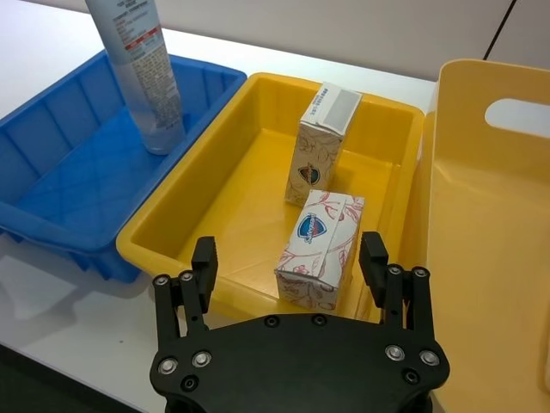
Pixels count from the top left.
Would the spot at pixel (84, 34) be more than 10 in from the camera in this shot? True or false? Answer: true
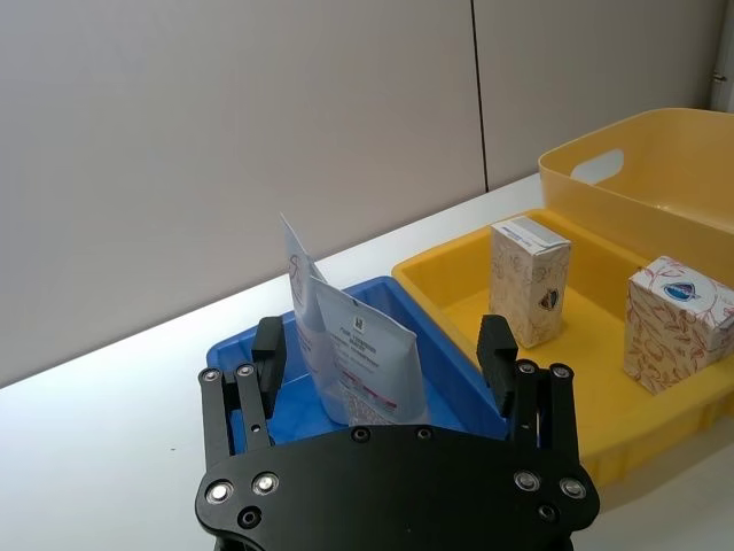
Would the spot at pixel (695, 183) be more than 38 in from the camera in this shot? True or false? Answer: false
